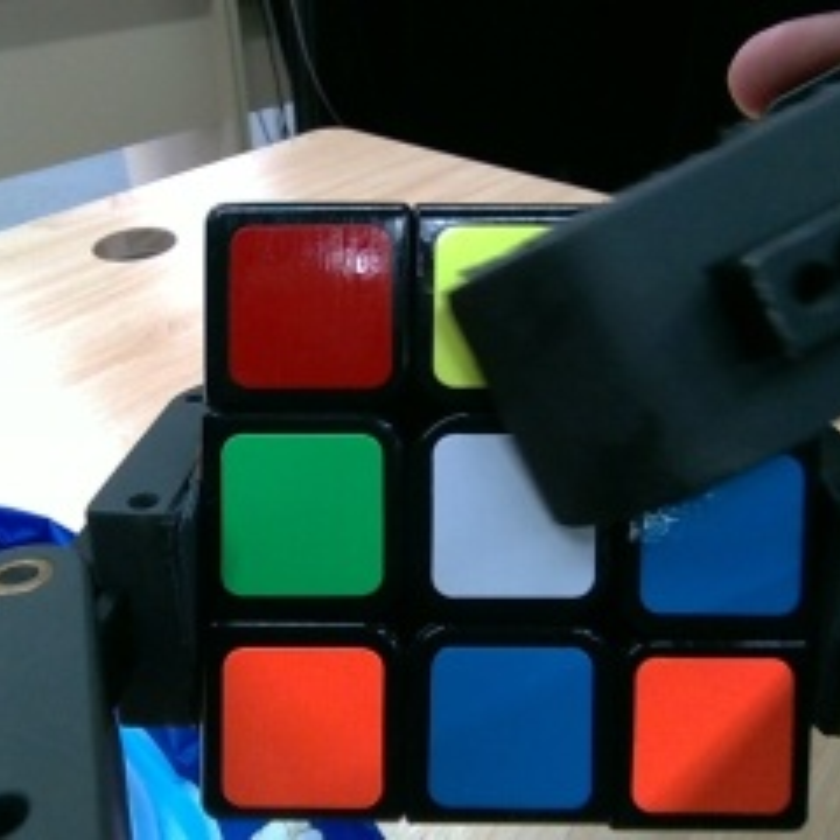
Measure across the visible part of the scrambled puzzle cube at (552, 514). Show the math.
Real size ≈ 5.7 cm
Edges: (197, 508), (810, 520)
Size in pixels = √((810 − 197)² + (520 − 508)²) = 613 px
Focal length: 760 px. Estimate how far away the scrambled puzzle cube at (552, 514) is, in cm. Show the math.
Distance from the camera = focal length × real size / size in pixels = 760 × 5.7 / 613 = 7.1 cm
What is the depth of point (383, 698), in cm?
7.2
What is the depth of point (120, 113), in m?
1.683
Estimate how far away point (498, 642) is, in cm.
7.2
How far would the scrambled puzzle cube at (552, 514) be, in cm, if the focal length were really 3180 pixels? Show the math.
Distance from the camera = focal length × real size / size in pixels = 3180 × 5.7 / 613 = 29.6 cm
